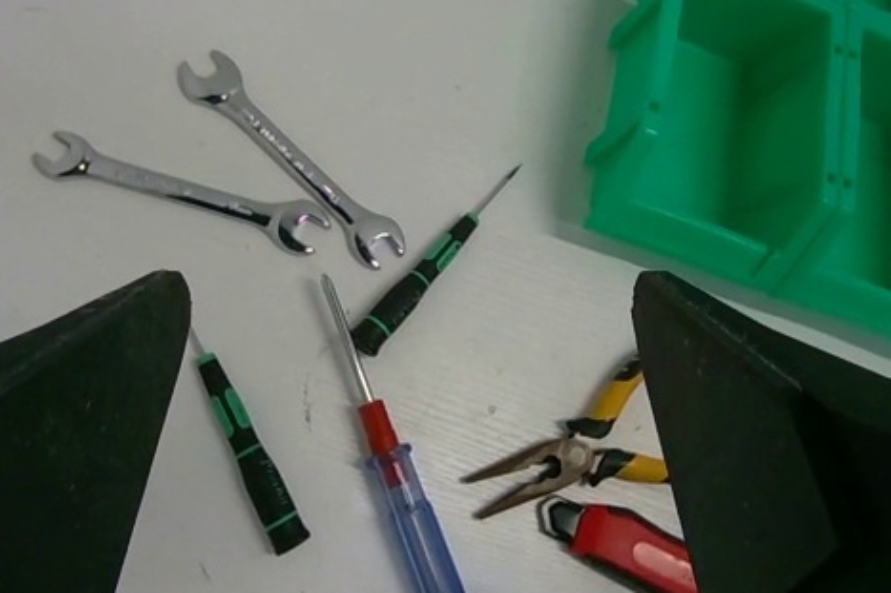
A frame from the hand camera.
Measured against the claw, the red utility knife at column 613, row 538 lies right.
The gap between the jaw tips and the blue screwdriver at column 426, row 555 is about twenty-five centimetres.
Along the tool axis, the green-banded screwdriver at column 401, row 300 sits beyond the tool tip by twelve centimetres.
The along-axis distance from the fingertips to the red utility knife at column 613, row 538 works out to two centimetres.
